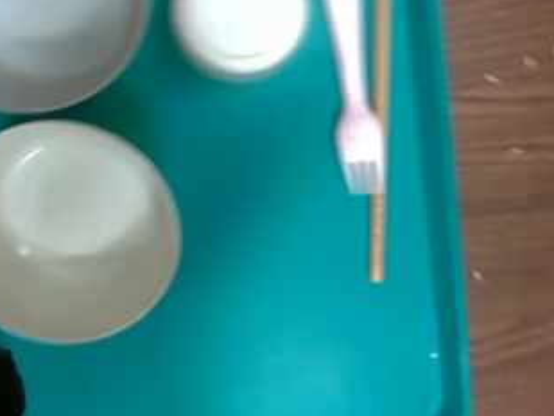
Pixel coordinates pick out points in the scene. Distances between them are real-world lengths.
The vector from pixel (553, 31) to pixel (153, 325) has a length of 30.8 centimetres.
Pixel (181, 176) is at a depth of 34.7 centimetres.
From where the picture was taken, pixel (296, 268) is about 37.0 centimetres away.
In camera coordinates, pixel (214, 155) has a depth of 34.5 centimetres.
The straight-line distance between pixel (181, 176) and pixel (269, 174) is 5.2 centimetres.
As the crow flies, pixel (151, 144) to pixel (214, 155) is 3.7 centimetres.
